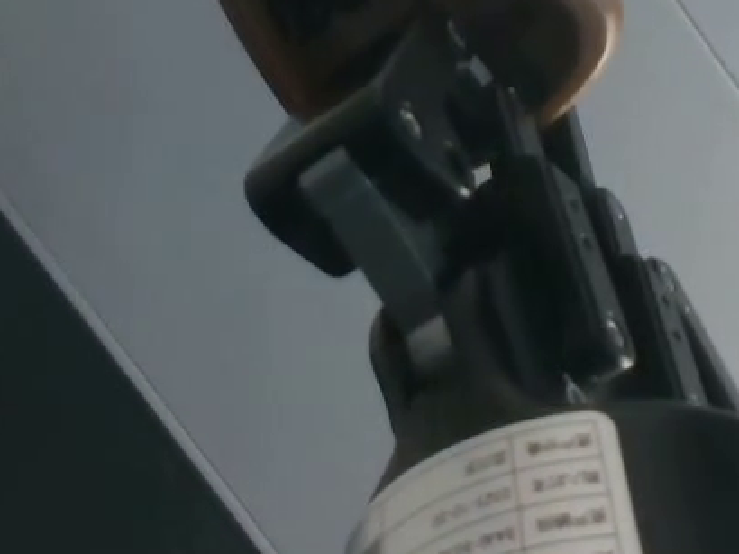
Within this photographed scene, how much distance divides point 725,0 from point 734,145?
0.142m

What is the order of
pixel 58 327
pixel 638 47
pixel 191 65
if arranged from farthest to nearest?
pixel 58 327 > pixel 191 65 > pixel 638 47

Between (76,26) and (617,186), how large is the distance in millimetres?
651

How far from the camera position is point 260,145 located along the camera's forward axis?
127.8cm

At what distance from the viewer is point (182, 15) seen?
124.8 centimetres

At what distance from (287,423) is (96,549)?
271 mm

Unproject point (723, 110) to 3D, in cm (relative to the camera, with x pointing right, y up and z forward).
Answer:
(35.3, 16.5, 109.4)

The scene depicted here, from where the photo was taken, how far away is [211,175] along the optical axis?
1.306 m

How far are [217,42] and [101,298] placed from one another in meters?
0.372

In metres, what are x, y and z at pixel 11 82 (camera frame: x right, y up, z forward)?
(-0.435, 0.237, 1.333)

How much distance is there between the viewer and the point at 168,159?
1313 millimetres

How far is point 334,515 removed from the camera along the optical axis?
1.410 meters

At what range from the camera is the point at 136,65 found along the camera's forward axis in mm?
1284

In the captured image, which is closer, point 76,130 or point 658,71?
point 658,71

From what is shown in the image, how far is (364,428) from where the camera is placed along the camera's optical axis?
1.360 m

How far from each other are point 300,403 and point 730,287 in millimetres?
535

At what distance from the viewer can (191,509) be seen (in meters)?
1.401

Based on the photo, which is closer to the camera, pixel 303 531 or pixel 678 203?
pixel 678 203

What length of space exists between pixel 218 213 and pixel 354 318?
0.206 meters

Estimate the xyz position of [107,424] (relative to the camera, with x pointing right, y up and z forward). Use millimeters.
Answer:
(-325, -183, 1364)

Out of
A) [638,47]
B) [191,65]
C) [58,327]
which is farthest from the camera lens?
[58,327]

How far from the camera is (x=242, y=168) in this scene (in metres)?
1.293
